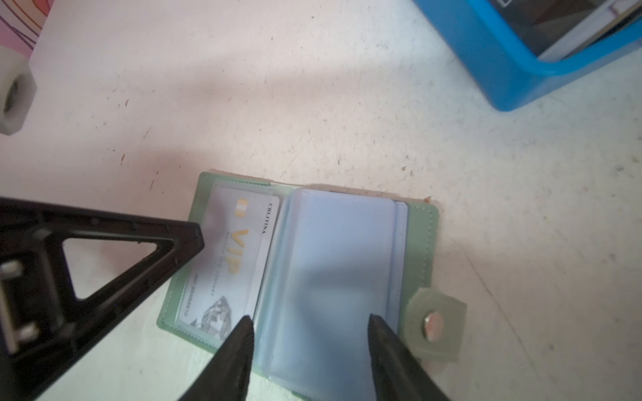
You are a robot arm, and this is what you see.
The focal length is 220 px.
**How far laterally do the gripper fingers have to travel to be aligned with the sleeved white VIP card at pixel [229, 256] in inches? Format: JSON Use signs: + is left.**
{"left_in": 1.9}

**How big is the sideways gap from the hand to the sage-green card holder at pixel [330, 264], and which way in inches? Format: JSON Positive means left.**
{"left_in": -0.5}

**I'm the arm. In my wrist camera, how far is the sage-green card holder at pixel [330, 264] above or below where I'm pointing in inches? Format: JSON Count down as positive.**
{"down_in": -0.2}

